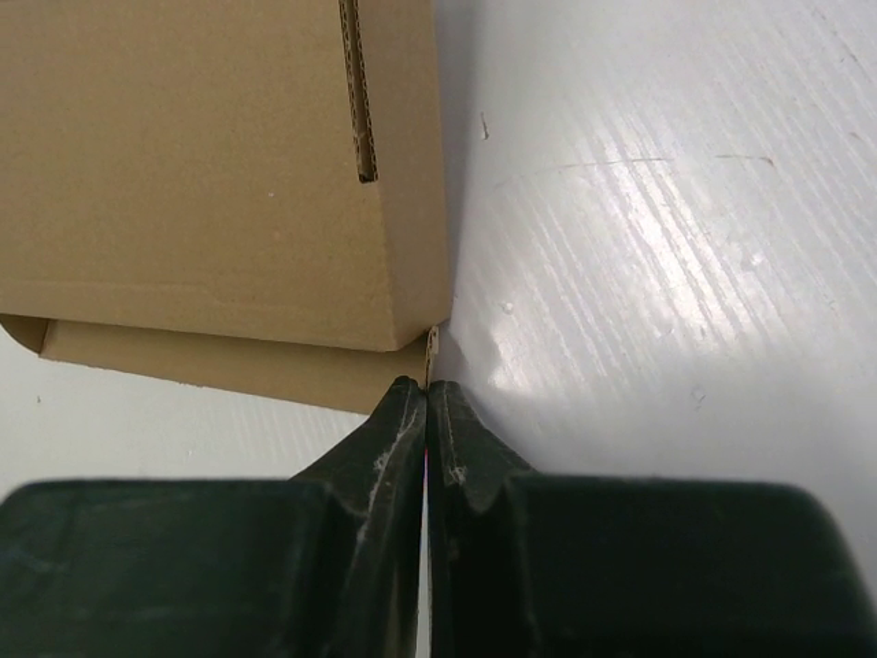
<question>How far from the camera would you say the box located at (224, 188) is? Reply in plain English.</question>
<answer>Around 145 mm.</answer>
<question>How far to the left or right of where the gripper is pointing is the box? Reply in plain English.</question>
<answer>It comes to 55 mm left.</answer>
